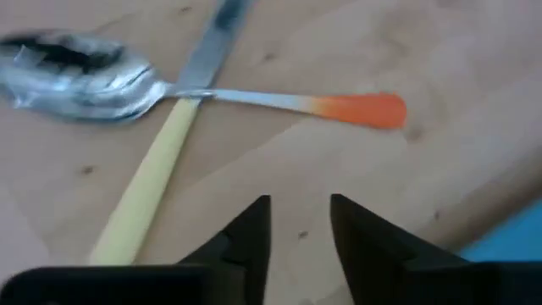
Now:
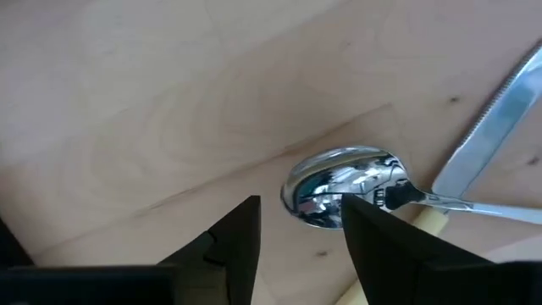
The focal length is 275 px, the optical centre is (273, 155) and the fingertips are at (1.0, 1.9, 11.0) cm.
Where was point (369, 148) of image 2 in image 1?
[113, 43]
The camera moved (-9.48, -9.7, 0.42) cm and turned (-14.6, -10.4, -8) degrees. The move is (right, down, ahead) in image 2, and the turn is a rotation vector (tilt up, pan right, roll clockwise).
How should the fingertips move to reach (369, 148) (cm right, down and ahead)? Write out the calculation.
In image 1: (113, 43)
Lens distortion: small
With the camera's turn undone = (113, 43) rotated by (14.6, 10.4, 8) degrees = (178, -56)
Shift in y = -56 - 148 = -204 px
Pixels from centre = -56 - 155 = -211 px
Depth = (focal length * move down - pixels from centre * move ahead) / shift = (275 * (-9.7) - (-211) * 0.42) / (-204) = (-2667.5 - (-88.62)) / (-204) = -2578.88 / (-204) = 12.6 cm
Right of the camera = (x - centre x) * depth / focal length = (369 - 273) * 12.6 / 275 = 4.4 cm
Down from the camera = (y - centre y) * depth / focal length = (148 - 155) * 12.6 / 275 = -0.3 cm
Offset = (right, down, depth) - fingertips = (4.4, -0.3, 12.6) - (1.0, 1.9, 11.0) = (3.4, -2.2, 1.6) cm
Between the fingers? no
